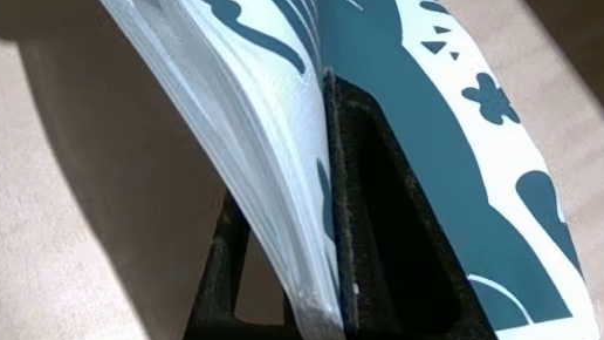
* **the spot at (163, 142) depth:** 0.209 m
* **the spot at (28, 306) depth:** 0.187 m
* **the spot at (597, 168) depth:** 0.233 m
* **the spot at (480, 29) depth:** 0.245 m
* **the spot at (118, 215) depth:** 0.199 m
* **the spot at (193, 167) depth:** 0.209 m
